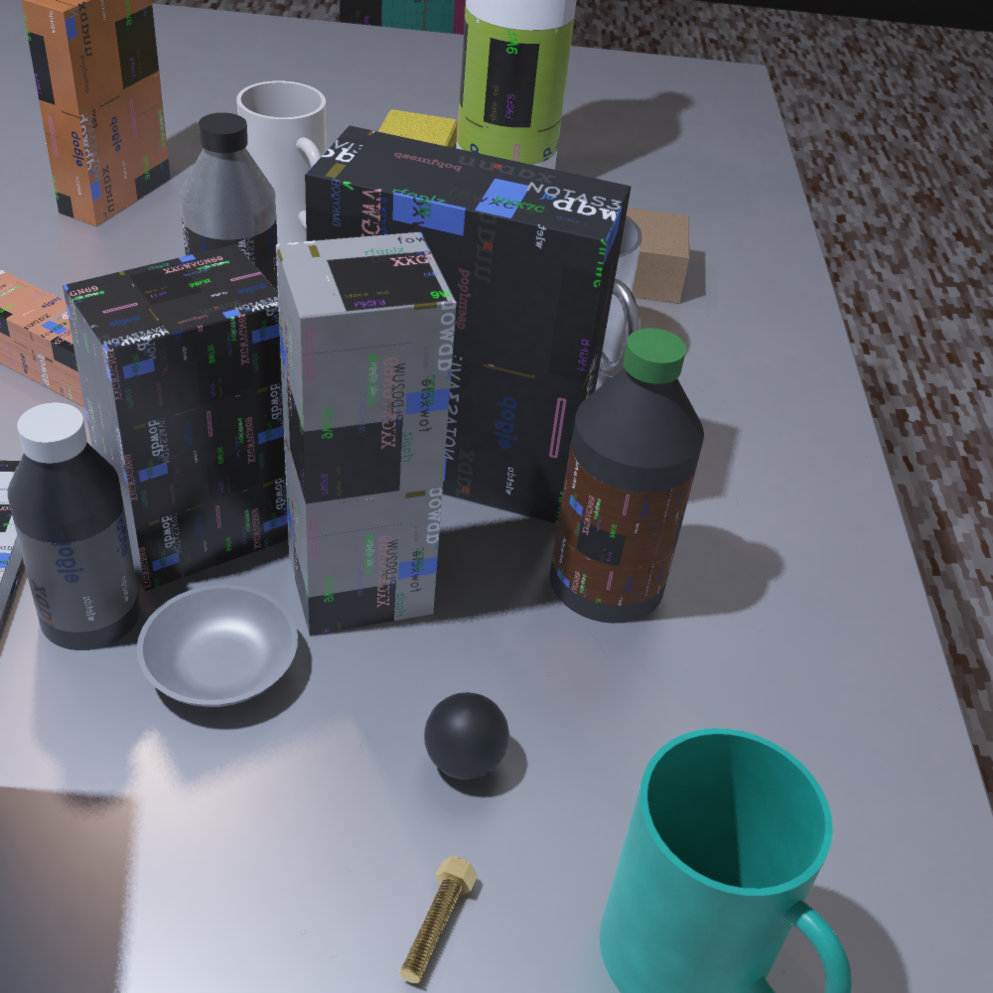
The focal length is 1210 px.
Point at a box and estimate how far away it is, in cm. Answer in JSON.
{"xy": [187, 406], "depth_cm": 62.2}
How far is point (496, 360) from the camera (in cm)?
69.0
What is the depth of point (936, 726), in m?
0.664
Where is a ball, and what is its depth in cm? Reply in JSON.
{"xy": [467, 735], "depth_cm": 58.6}
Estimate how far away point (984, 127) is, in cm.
319.5
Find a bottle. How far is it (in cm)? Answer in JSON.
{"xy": [72, 532], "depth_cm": 59.6}
